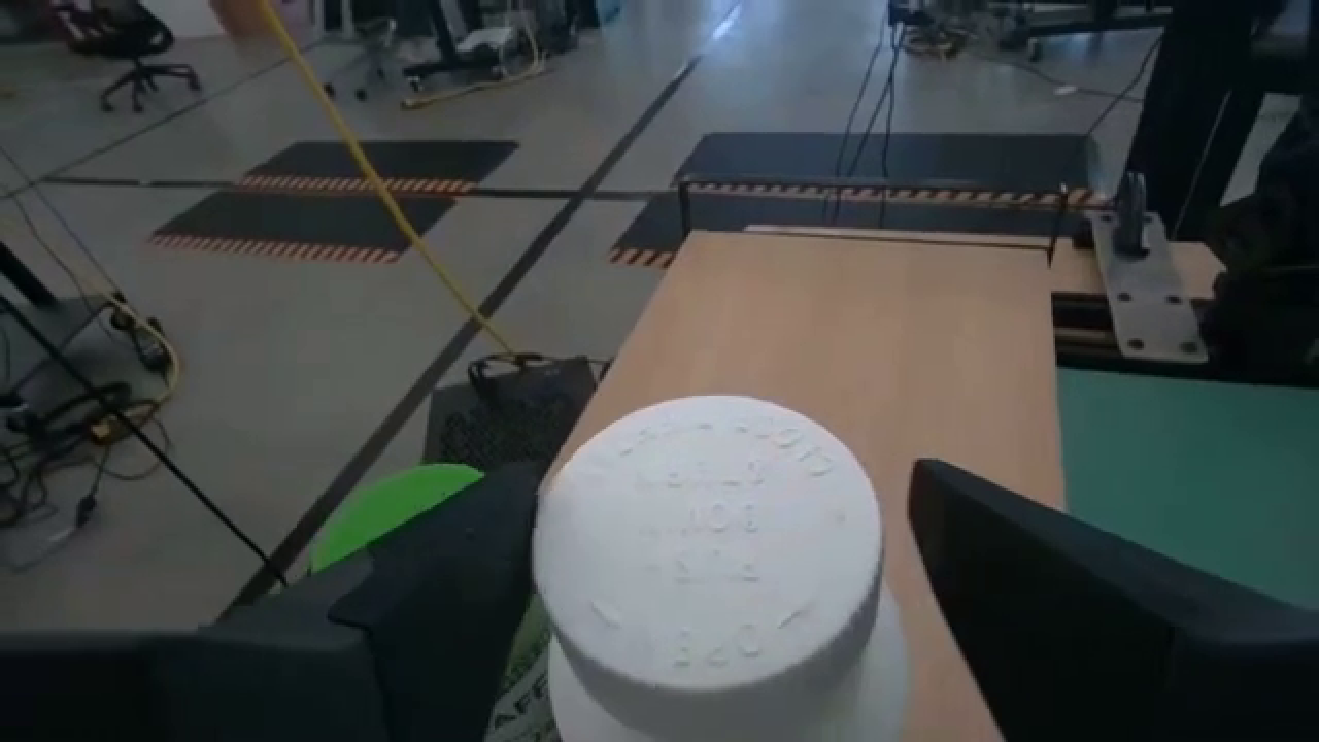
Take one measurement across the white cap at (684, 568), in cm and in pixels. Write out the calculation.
True size: about 4.4 cm
Edge pixels: (534, 568), (881, 568)
Size in pixels = 881 - 534 = 347 px
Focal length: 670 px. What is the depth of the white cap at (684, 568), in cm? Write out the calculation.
Distance = focal length * true size / size in pixels = 670 * 4.4 / 347 = 8.5 cm
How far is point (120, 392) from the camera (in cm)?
245.2
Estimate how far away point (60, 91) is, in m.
5.084
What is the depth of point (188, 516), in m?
1.918
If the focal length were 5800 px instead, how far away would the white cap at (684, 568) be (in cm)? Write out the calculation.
Distance = focal length * true size / size in pixels = 5800 * 4.4 / 347 = 73.5 cm
